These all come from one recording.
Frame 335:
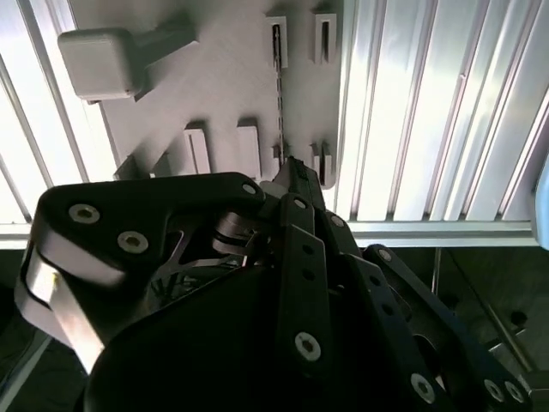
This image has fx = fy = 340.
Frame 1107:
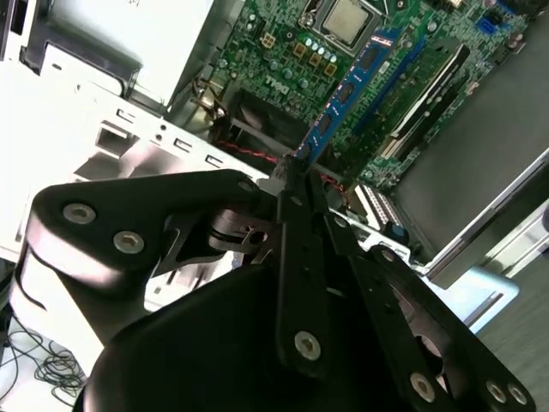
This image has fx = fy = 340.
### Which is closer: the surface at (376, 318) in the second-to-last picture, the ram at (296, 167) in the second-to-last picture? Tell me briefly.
The surface at (376, 318) in the second-to-last picture is the nearer one.

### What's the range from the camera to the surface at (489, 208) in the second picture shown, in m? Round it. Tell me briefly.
Around 0.25 metres.

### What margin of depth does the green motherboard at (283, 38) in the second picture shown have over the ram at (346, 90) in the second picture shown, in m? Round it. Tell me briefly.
About 0.18 metres further away.

